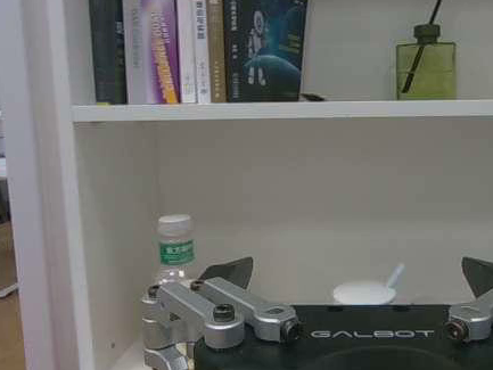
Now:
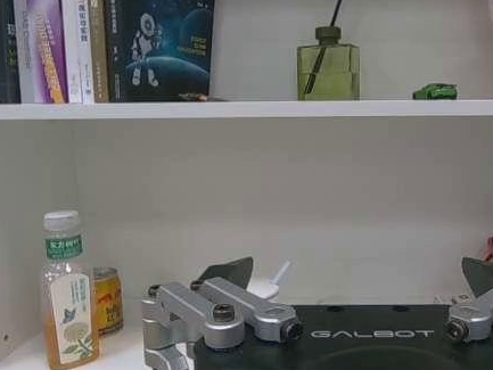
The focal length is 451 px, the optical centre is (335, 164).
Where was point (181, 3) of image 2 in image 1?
[282, 0]
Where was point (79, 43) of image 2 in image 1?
[195, 41]
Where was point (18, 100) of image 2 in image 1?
[125, 101]
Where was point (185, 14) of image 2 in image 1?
[285, 11]
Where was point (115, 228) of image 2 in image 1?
[198, 231]
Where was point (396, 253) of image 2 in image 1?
[485, 253]
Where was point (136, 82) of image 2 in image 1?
[251, 81]
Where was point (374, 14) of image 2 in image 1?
[466, 12]
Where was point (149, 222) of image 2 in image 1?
[234, 225]
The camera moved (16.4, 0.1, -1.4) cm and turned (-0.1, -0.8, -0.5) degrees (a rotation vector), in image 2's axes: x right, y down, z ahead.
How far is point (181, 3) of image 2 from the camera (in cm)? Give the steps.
Match in image 1: (282, 0)
Lens distortion: small
Corrected for the turn = (282, 0) rotated by (0.1, 0.8, 0.5) degrees = (290, -1)
Disparity in x = 290 - 181 = 109 px
Pixels from centre = 290 - 335 = -45 px
Depth = (focal length * move right - pixels from centre * move ahead) / disparity = (451 * 16.4 - (-45) * (-1.4)) / 109 = (7396.4 - 63) / 109 = 7333.4 / 109 = 67.3 cm
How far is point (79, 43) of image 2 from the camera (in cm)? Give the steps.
Match in image 1: (195, 41)
Lens distortion: small
Corrected for the turn = (195, 41) rotated by (0.1, 0.8, 0.5) degrees = (203, 39)
Disparity in x = 203 - 79 = 124 px
Pixels from centre = 203 - 335 = -132 px
Depth = (focal length * move right - pixels from centre * move ahead) / disparity = (451 * 16.4 - (-132) * (-1.4)) / 124 = (7396.4 - 184.8) / 124 = 7211.6 / 124 = 58.2 cm
